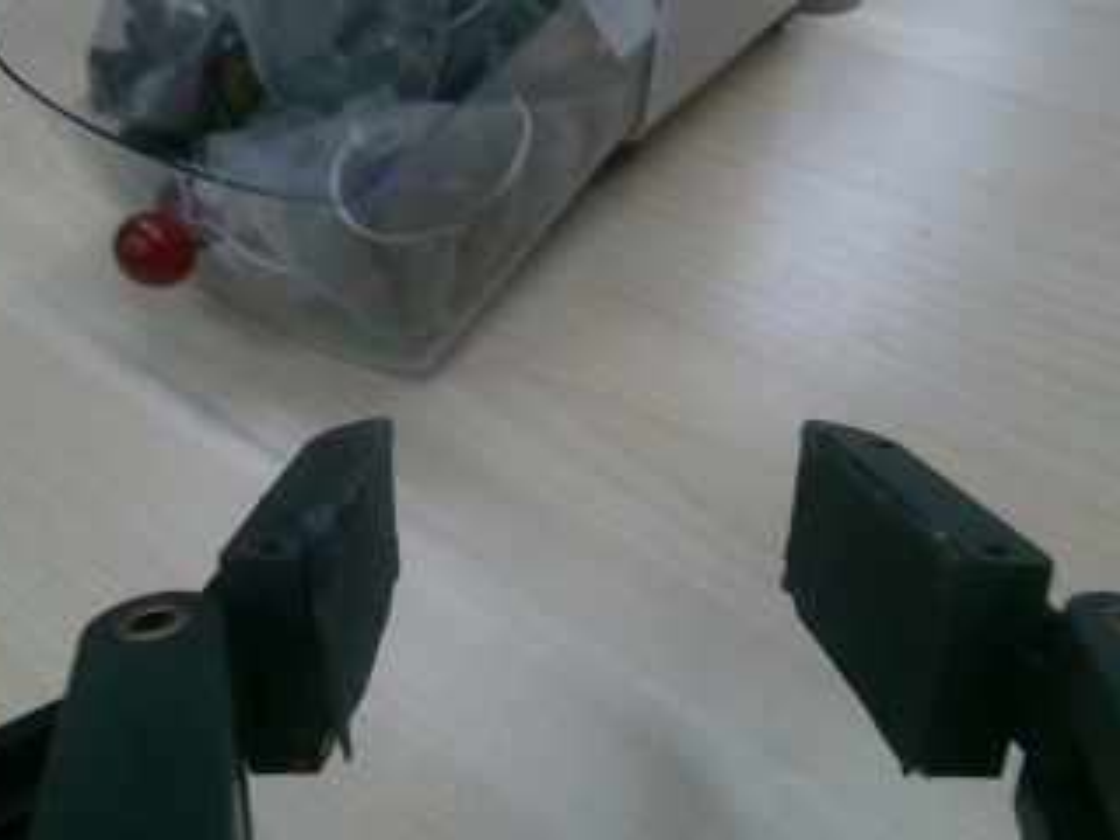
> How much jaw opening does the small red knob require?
1.6 centimeters
